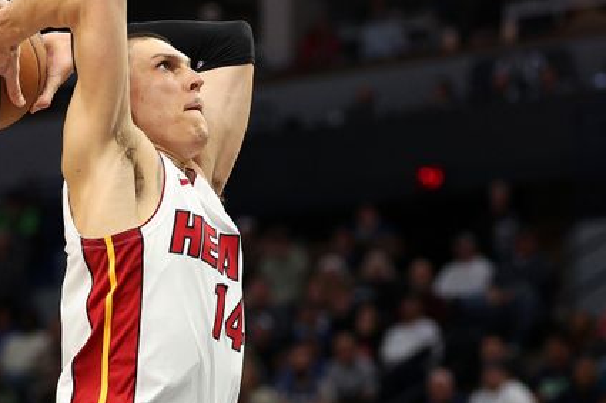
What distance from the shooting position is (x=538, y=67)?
56.3ft

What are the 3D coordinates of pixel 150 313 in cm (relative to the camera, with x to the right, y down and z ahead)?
(-35, 26, 444)

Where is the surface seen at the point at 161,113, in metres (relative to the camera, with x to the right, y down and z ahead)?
(-0.34, -0.21, 4.70)

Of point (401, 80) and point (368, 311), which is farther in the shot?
point (401, 80)

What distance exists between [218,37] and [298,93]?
13.6 meters

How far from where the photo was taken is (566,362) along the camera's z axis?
1281 centimetres

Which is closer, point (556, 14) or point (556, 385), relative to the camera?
point (556, 385)

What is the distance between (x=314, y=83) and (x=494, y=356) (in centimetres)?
654

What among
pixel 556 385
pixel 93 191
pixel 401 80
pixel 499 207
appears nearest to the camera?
pixel 93 191

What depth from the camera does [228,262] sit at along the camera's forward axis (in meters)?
4.66

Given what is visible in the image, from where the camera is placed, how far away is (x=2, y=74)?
4.49 metres

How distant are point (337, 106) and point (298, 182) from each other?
4.18ft

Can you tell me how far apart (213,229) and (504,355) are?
8.49 m

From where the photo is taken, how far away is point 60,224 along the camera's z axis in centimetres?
1843

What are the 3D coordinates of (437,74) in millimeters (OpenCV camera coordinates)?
(1260, -1194, 18259)

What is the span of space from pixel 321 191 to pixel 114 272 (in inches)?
521

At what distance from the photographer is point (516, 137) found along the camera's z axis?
16.7 meters

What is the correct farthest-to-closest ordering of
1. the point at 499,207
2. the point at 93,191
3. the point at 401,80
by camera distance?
the point at 401,80 → the point at 499,207 → the point at 93,191

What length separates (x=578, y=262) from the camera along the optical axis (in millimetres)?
16015

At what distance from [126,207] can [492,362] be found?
8458 mm

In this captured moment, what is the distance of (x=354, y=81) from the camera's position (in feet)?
61.4

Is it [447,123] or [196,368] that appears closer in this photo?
[196,368]

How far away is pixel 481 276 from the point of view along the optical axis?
1478 cm
